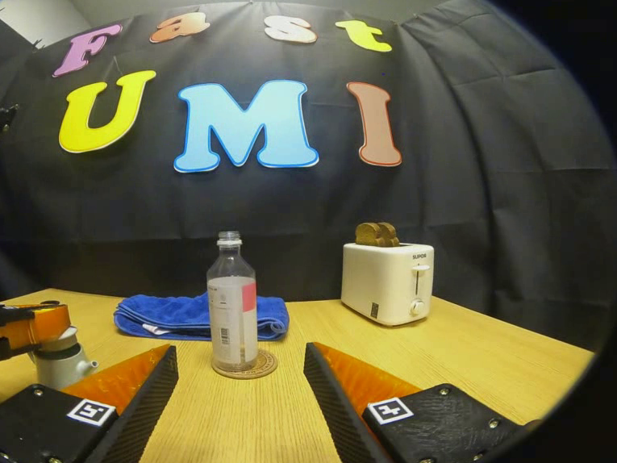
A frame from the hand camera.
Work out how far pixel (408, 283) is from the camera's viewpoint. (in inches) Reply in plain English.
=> Pixel (408, 283) is at a depth of 17.6 in.
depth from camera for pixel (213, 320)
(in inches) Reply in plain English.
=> From the viewpoint of this photo, pixel (213, 320) is 11.0 in away.
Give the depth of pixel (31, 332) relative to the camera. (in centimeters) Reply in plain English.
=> The z-distance from the camera to pixel (31, 332) is 10.3 cm.
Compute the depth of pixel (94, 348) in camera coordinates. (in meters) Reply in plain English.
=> From the lens, pixel (94, 348) is about 0.266 m away.
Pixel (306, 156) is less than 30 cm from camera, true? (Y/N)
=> N
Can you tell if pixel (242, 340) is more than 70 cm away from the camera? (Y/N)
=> N
